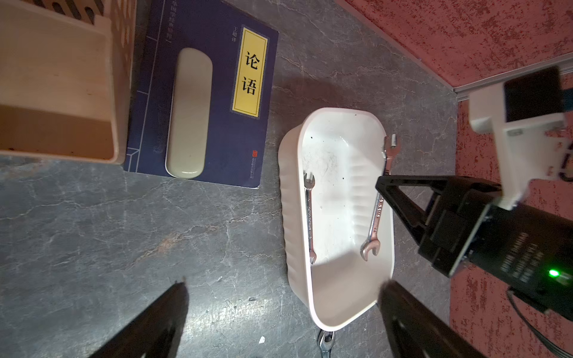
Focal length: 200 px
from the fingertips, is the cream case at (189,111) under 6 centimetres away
No.

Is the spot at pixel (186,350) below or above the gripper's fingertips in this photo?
Below.

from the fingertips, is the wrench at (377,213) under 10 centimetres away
No.

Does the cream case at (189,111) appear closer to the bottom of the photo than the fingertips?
No.

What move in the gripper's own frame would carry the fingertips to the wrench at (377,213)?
Right by 12.4 centimetres, then down by 7.3 centimetres, then forward by 15.7 centimetres.

